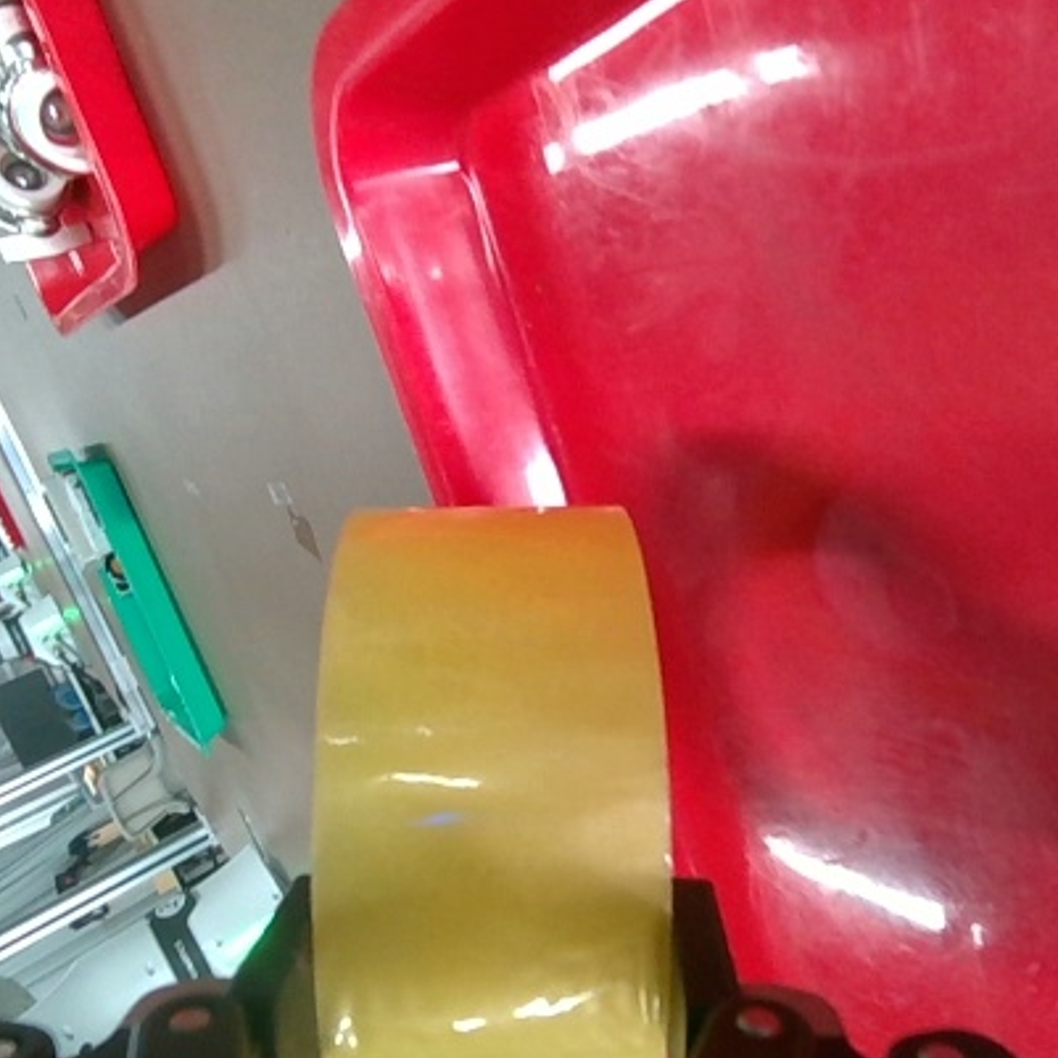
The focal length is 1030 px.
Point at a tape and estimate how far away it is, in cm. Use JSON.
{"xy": [492, 771], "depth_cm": 14.1}
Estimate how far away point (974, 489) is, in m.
0.168
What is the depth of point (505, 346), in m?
0.263
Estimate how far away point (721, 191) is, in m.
0.186
